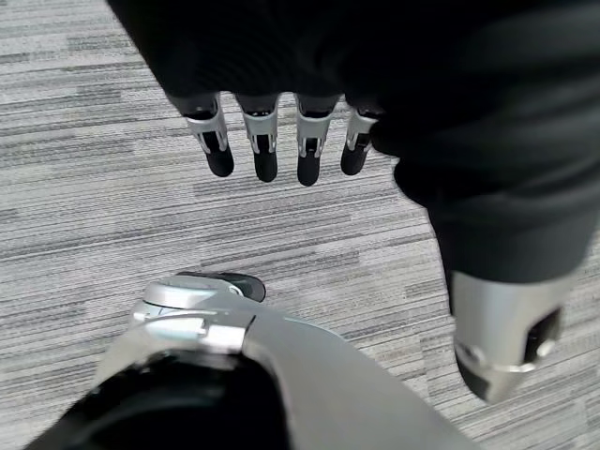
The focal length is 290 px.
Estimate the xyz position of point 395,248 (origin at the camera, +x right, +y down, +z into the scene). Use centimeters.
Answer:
(20.3, 1.6, 67.0)

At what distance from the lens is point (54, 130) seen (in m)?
0.55

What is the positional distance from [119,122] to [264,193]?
1.000 ft

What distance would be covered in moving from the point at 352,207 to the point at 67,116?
581 millimetres

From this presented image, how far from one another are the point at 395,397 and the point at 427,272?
0.61m

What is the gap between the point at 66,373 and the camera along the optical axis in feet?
1.80

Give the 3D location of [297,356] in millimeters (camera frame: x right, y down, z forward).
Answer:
(-4, 55, 140)

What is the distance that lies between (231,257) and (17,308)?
1.285 feet

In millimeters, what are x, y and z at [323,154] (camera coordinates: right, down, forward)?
(38, -192, 640)

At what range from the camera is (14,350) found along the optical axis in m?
0.53

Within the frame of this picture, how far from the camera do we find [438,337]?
27.15 inches

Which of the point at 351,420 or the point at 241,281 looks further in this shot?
the point at 241,281

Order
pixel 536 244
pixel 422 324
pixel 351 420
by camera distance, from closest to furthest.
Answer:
pixel 536 244, pixel 351 420, pixel 422 324

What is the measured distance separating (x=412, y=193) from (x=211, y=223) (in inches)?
22.46

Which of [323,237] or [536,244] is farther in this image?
[323,237]

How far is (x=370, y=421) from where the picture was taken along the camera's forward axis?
0.359 feet

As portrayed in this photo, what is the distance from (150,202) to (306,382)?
0.56m

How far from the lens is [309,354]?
141 mm

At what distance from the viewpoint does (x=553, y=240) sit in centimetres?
5.5

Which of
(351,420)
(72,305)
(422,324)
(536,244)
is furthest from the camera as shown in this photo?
(422,324)

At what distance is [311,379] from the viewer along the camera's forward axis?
128 millimetres

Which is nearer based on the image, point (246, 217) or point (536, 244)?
point (536, 244)

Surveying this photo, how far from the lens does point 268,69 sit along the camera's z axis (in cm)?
7.3
